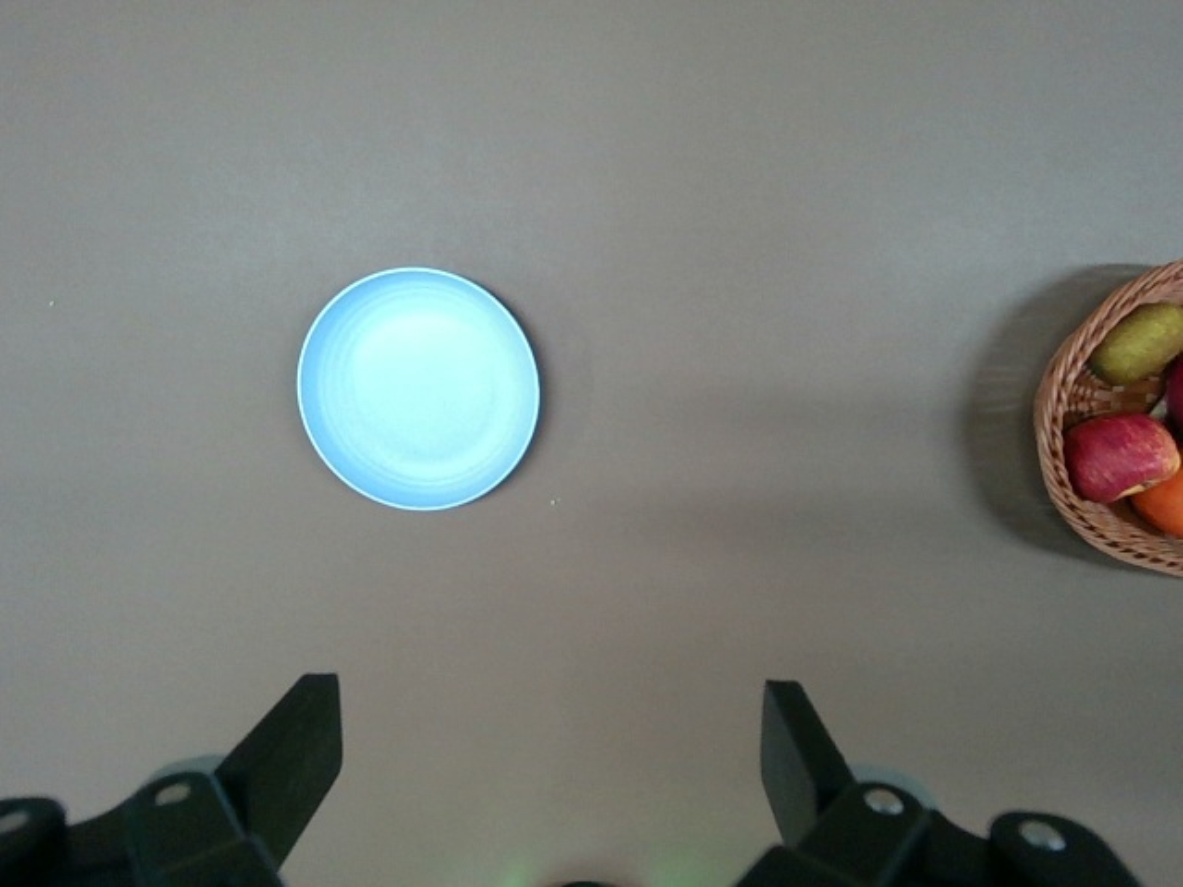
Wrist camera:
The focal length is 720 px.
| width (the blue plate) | 19.9 centimeters |
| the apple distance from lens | 52.8 centimeters |
